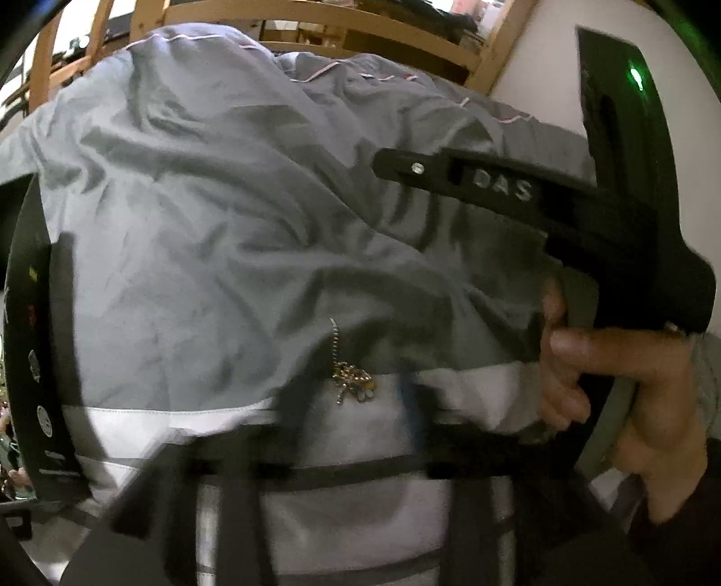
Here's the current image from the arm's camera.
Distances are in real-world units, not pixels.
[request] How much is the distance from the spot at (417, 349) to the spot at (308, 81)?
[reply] 42.4 centimetres.
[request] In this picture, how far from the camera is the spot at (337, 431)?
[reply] 11.2 centimetres.
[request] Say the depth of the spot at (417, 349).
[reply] 14.8 centimetres.
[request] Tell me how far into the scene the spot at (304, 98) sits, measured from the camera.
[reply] 24.4 centimetres.
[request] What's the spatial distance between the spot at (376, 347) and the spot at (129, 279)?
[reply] 13.7 centimetres.
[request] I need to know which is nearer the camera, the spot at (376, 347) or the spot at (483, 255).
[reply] The spot at (376, 347).
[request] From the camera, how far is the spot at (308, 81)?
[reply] 33.0 centimetres.
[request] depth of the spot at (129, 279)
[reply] 10.9 centimetres.
